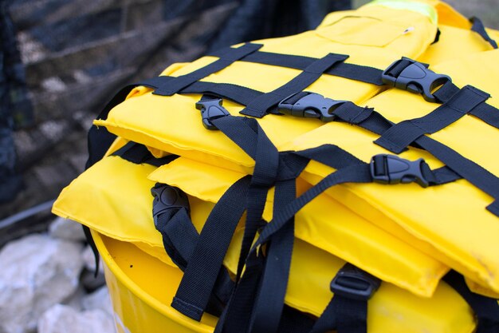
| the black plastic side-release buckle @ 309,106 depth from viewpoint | 0.81 m |
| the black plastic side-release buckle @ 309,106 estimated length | 0.07 m |
